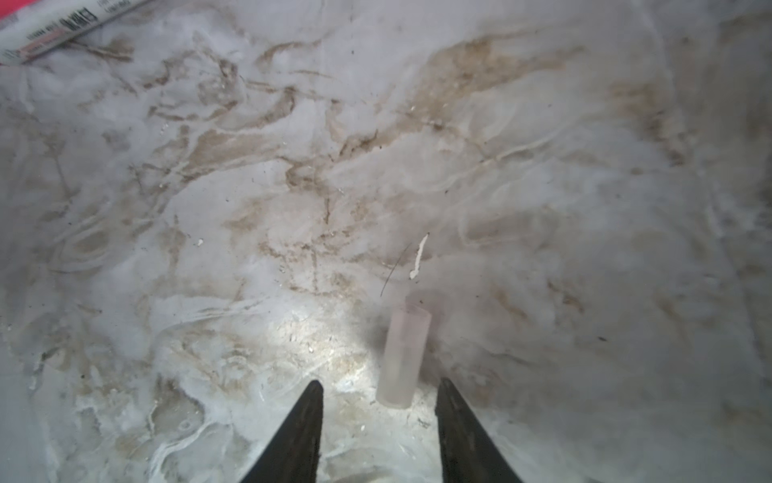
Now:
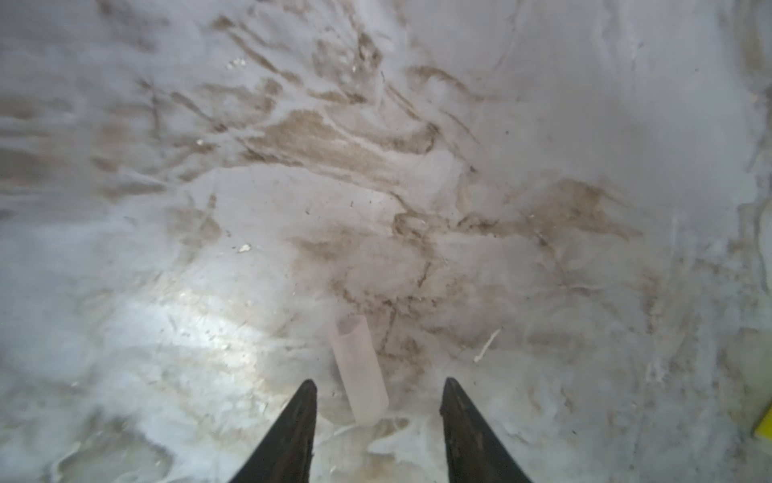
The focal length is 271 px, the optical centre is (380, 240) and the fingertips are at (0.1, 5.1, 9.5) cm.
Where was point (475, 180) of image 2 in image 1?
[340, 108]
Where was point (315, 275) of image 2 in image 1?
[246, 244]
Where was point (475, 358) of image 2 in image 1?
[411, 275]
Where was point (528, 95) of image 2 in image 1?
[359, 8]
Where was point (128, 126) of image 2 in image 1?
[130, 195]
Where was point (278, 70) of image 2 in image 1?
[184, 117]
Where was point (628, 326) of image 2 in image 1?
[626, 170]
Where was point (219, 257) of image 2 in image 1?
[189, 254]
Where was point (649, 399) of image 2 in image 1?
[741, 262]
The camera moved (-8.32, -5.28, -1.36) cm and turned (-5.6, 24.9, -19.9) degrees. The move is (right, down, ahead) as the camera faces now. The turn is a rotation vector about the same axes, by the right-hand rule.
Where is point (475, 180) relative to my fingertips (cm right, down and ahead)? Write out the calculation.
Match in image 1: (340, 108)
Lens distortion: small
Without the rotation = (340, 108) rotated by (5.6, -24.9, 19.9) degrees = (266, 22)
Disparity in x = 266 - 475 = -209 px
Pixels from centre = 266 - 380 = -114 px
Depth = (focal length · move right - pixels from centre · move ahead) / disparity = (271 · (-8.32) - (-114) · (-1.36)) / (-209) = (-2254.72 - 155.04) / (-209) = -2409.76 / (-209) = 11.5 cm
Right of the camera ≈ 4.1 cm
Down from the camera ≈ -2.4 cm
From the fingertips = (right, down, depth) - fingertips = (4.1, -2.4, 11.5) - (0.1, 5.1, 9.5) = (4.0, -7.5, 2.0) cm
Between the fingers? no
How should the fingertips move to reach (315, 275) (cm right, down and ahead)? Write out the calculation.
Match in image 1: (246, 244)
Lens distortion: small
Without the rotation = (246, 244) rotated by (5.6, -24.9, 19.9) degrees = (59, 121)
Disparity in x = 59 - 315 = -256 px
Pixels from centre = 59 - 380 = -321 px
Depth = (focal length · move right - pixels from centre · move ahead) / disparity = (271 · (-8.32) - (-321) · (-1.36)) / (-256) = (-2254.72 - 436.56) / (-256) = -2691.28 / (-256) = 10.5 cm
Right of the camera = (x - centre x) · depth / focal length = (315 - 380) · 10.5 / 271 = -2.5 cm
Down from the camera = (y - centre y) · depth / focal length = (275 - 240) · 10.5 / 271 = 1.4 cm
From the fingertips = (right, down, depth) - fingertips = (-2.5, 1.4, 10.5) - (0.1, 5.1, 9.5) = (-2.6, -3.7, 1.0) cm
Between the fingers? no
